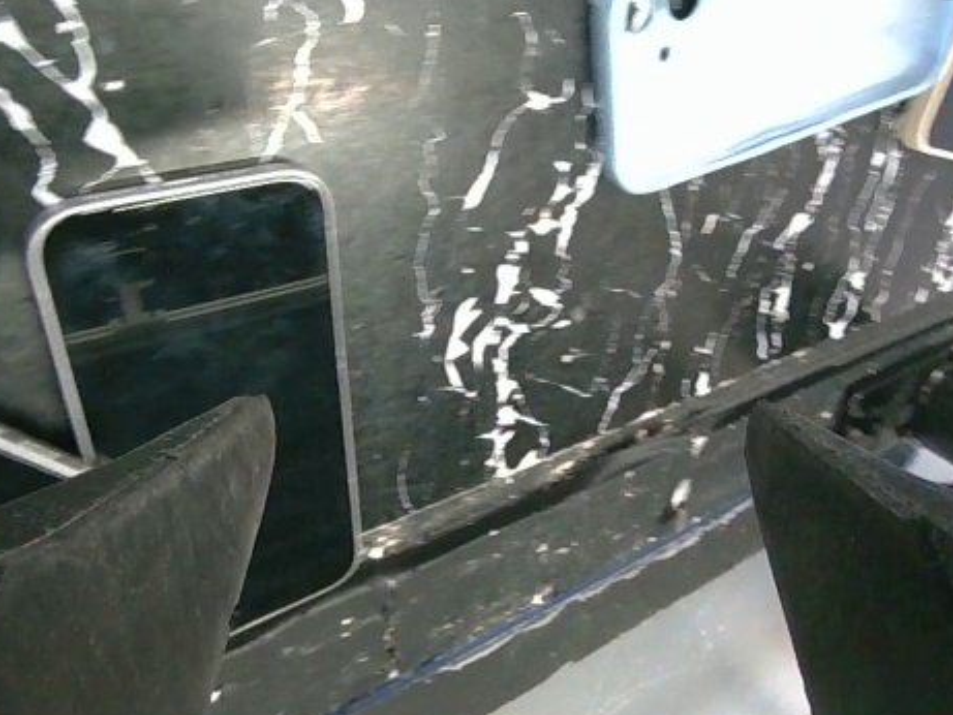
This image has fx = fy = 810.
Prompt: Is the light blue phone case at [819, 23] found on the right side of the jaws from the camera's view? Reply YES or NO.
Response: YES

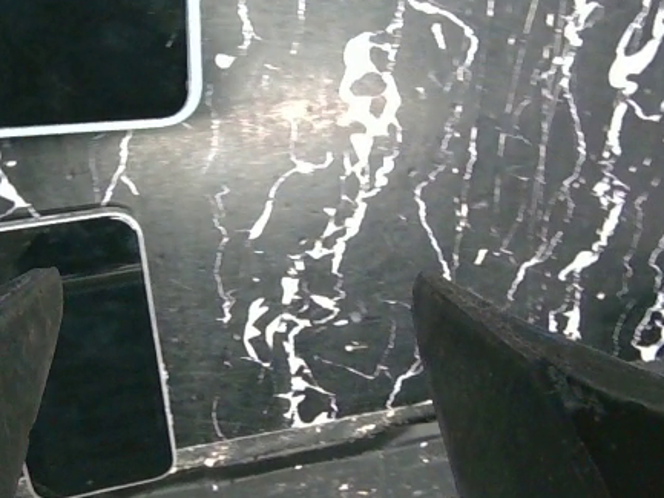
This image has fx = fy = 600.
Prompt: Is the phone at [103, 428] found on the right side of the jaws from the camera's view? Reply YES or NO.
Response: NO

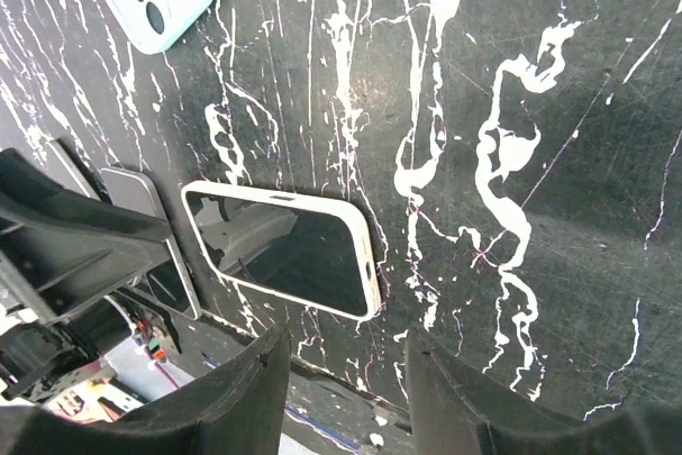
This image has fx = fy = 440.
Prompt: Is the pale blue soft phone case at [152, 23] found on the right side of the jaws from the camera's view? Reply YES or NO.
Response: NO

